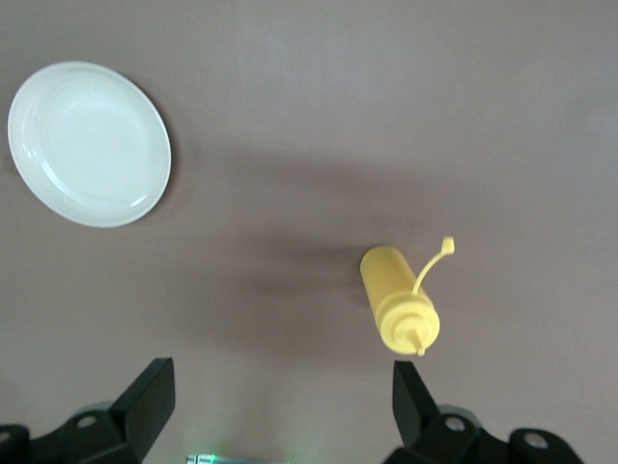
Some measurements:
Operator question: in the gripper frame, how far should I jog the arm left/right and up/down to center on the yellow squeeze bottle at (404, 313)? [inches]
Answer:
4.3 to the right, 1.9 down
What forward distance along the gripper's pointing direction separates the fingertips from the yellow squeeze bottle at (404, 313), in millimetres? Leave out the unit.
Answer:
214
